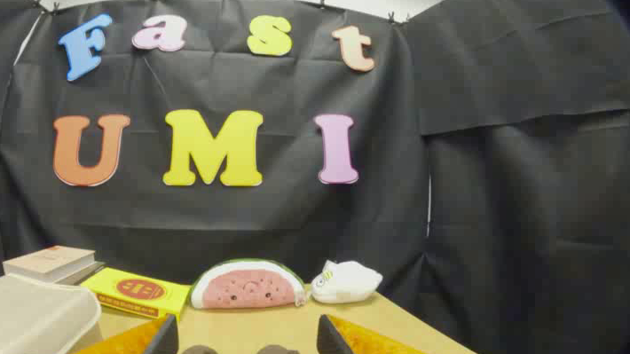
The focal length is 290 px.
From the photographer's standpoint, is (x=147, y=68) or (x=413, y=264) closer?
(x=147, y=68)

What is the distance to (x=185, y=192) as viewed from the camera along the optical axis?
952mm

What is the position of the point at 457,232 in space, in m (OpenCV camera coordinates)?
(0.598, 0.247, 1.052)

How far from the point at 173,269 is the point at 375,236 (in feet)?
2.654

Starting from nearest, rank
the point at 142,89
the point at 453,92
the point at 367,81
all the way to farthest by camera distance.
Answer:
the point at 142,89, the point at 453,92, the point at 367,81

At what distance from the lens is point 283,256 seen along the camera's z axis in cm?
103.5

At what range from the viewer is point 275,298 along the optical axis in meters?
0.684

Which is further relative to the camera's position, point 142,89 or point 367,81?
point 367,81

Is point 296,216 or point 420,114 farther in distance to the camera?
point 420,114

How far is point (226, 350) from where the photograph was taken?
442 mm

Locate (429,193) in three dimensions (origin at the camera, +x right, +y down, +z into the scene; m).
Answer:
(0.523, 0.080, 1.228)

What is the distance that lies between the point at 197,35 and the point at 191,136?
0.557 metres

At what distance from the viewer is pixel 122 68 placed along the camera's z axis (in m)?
0.917

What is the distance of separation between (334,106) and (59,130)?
3.836ft

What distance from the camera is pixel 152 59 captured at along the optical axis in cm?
96.2

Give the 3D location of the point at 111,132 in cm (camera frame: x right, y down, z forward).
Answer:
(-76.4, -21.1, 88.1)

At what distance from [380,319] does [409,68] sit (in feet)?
4.246

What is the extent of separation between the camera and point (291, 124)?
110.9 centimetres

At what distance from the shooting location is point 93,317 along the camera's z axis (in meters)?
0.271

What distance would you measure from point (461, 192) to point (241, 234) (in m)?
0.885

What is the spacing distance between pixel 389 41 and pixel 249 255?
4.481ft

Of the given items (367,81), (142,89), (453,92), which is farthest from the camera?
(367,81)

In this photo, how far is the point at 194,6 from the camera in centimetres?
104.7
